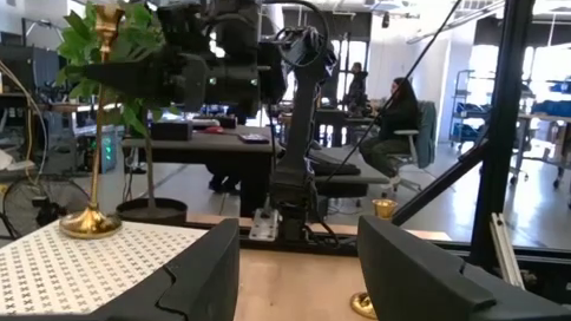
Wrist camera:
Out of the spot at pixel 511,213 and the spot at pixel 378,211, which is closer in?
the spot at pixel 378,211
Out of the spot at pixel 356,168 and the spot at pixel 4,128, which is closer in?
the spot at pixel 356,168
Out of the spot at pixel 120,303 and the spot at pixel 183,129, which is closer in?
the spot at pixel 120,303
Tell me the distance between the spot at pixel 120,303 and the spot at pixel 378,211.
509mm
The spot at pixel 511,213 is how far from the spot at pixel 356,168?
3144mm
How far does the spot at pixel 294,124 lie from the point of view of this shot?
734mm
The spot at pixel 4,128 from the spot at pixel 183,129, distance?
4016mm
